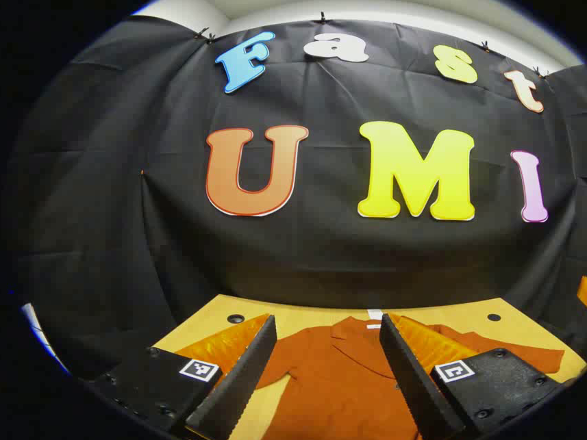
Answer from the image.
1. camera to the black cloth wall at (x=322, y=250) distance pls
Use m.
0.569 m.
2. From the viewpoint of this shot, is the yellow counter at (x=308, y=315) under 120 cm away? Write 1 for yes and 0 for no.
1
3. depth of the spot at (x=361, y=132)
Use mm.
538 mm.
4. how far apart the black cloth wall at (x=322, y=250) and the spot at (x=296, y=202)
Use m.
0.158 m.
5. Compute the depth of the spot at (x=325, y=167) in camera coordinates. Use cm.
56.3 cm.
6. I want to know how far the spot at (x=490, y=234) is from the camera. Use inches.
17.4 in.
